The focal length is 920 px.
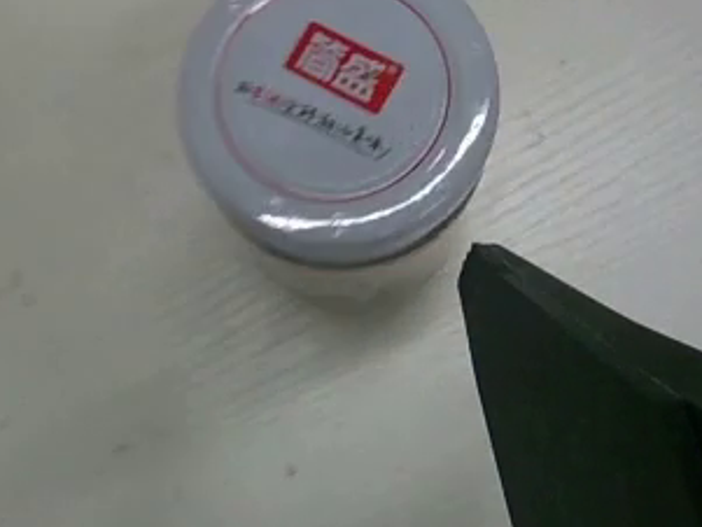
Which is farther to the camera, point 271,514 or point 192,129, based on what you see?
point 271,514

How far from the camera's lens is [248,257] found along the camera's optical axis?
0.27m

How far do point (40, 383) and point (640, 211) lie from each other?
6.89 inches

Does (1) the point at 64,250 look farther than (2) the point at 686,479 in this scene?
Yes

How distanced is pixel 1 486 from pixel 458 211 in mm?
158

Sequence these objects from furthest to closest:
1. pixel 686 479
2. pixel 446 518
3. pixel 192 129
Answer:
pixel 446 518 > pixel 192 129 > pixel 686 479

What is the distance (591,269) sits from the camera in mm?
262

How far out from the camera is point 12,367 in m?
0.26

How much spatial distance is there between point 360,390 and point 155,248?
0.07 metres

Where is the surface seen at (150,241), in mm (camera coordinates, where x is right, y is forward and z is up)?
(-59, 266, 6)

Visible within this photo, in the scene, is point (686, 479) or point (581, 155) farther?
point (581, 155)

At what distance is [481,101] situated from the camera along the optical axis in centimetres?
17.2

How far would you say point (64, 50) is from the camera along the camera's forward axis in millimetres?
276

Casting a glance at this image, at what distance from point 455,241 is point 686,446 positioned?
18.2 centimetres

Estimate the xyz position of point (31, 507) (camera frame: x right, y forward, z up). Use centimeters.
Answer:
(-8.9, 25.5, -6.8)

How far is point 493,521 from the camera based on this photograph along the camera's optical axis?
252 millimetres

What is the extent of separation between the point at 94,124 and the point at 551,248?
13.8 cm

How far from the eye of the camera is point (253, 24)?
0.17m

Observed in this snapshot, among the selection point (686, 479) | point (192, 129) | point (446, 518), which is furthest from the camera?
point (446, 518)

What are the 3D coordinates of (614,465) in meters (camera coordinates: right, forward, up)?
(0.026, 0.098, -0.020)

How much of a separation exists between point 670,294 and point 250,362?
4.51 inches

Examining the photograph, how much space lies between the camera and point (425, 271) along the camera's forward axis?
26.3 centimetres

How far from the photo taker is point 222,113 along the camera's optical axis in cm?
17.3
